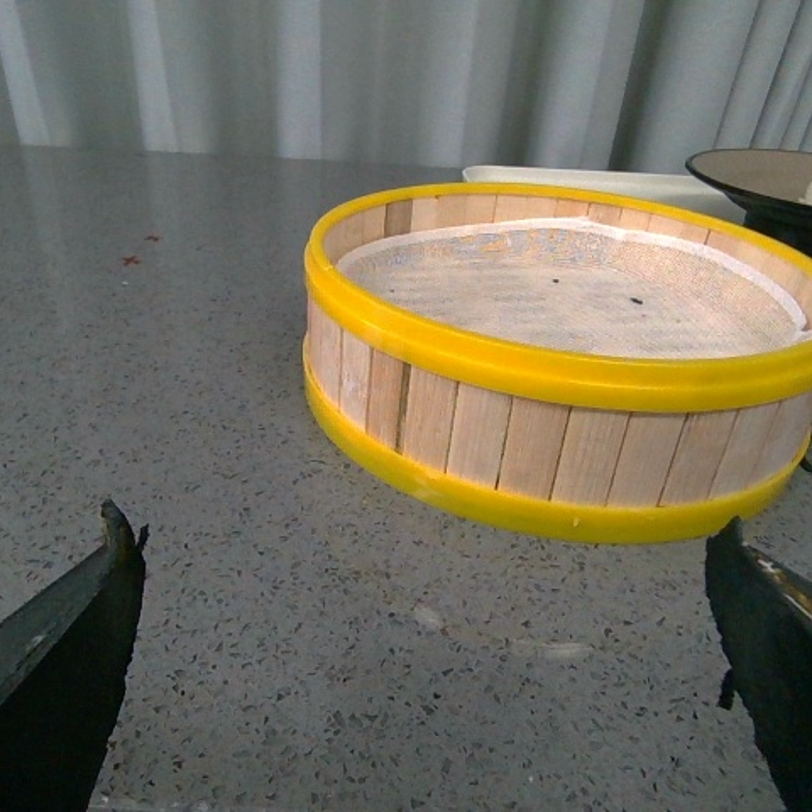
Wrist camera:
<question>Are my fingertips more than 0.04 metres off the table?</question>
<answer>Yes.</answer>
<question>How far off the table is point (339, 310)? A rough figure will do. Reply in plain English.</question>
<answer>Its height is 0.06 metres.</answer>
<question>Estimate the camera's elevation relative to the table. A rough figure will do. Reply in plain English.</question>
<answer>The camera is at 0.15 metres.</answer>
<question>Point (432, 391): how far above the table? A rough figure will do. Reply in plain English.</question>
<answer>It's 0.05 metres up.</answer>
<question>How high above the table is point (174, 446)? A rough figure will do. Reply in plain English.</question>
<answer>It's 0.00 metres up.</answer>
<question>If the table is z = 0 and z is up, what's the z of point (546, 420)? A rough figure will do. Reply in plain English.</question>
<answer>Its height is 0.05 metres.</answer>
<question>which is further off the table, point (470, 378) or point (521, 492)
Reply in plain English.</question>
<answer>Point (470, 378) is higher.</answer>
